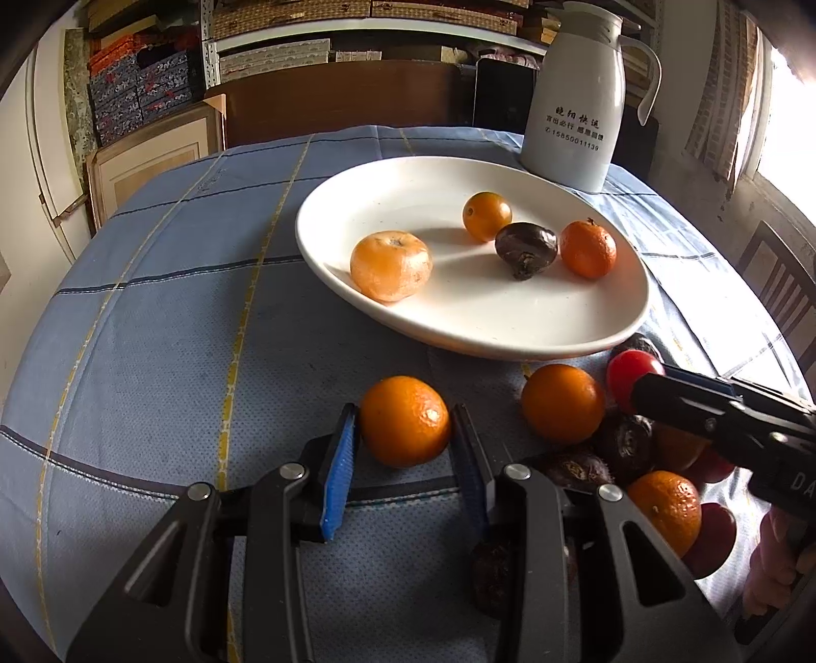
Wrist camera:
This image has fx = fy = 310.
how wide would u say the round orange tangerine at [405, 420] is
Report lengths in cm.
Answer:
3.2 centimeters
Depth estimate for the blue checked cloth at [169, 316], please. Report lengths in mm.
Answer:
175 millimeters
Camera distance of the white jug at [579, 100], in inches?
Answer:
10.7 inches
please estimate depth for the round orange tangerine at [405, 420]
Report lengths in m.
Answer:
0.104 meters
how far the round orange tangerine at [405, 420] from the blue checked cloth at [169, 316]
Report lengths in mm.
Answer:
184 millimeters
